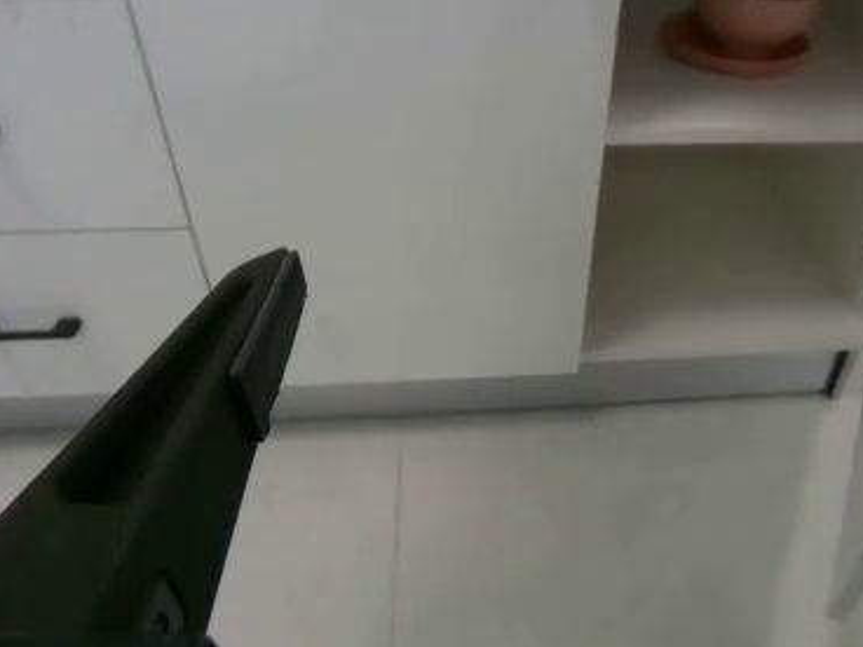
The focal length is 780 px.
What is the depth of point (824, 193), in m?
1.046
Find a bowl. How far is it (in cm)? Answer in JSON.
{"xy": [758, 3], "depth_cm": 82.5}
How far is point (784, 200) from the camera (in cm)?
113.6
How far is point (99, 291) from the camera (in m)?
0.775
